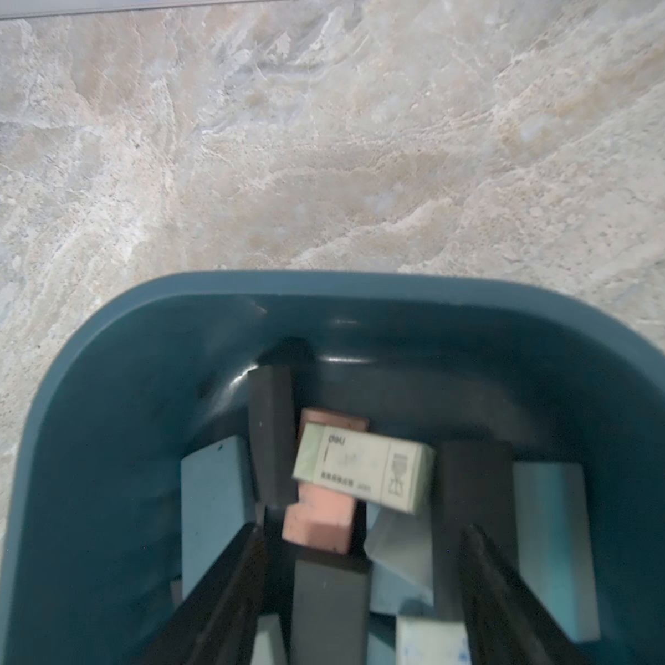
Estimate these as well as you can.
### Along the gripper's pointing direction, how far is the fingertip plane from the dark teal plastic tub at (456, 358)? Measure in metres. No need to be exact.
The dark teal plastic tub at (456, 358): 0.05 metres.

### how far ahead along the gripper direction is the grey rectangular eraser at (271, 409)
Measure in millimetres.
Roughly 41 millimetres ahead of the tips.

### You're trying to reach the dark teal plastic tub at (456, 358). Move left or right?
Should be right.

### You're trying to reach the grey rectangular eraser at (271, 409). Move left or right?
That's left.

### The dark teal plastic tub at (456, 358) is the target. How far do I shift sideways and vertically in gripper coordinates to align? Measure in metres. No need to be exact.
You'd move 0.03 metres to the right and 0.02 metres up.

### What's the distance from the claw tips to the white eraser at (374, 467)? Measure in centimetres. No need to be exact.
roughly 2 centimetres

